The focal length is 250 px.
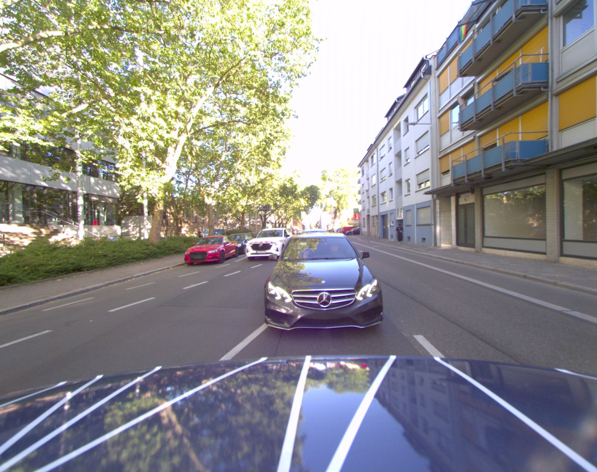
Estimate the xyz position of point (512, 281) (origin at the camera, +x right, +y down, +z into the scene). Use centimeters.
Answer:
(671, 141, 752)

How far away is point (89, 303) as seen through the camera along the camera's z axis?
22.5 ft

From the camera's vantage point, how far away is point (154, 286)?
28.0 ft

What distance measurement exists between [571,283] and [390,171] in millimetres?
22732

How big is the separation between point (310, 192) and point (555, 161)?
4106cm

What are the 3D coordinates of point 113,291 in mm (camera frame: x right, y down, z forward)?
(-5800, 1728, 8219)

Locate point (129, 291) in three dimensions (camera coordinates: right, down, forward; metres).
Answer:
(-5.19, 1.70, 8.03)

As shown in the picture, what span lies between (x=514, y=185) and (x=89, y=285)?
16787mm

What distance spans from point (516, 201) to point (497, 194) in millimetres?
1994

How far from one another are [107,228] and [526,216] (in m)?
34.9

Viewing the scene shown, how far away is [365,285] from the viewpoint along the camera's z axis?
145 inches

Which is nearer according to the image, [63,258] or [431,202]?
[63,258]

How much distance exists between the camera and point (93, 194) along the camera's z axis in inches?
1002

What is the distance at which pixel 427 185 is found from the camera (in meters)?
20.4

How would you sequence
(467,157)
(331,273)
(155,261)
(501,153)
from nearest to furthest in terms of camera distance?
(331,273)
(501,153)
(467,157)
(155,261)

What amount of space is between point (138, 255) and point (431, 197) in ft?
61.4

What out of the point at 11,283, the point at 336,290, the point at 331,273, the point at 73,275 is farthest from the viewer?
the point at 73,275

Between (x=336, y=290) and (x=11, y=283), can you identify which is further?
(x=11, y=283)

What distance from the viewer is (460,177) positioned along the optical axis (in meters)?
11.8

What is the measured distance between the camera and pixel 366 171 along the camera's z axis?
129ft

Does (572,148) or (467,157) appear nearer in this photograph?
(572,148)

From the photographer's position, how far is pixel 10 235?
14381 mm

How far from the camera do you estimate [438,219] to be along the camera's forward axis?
16.7 m
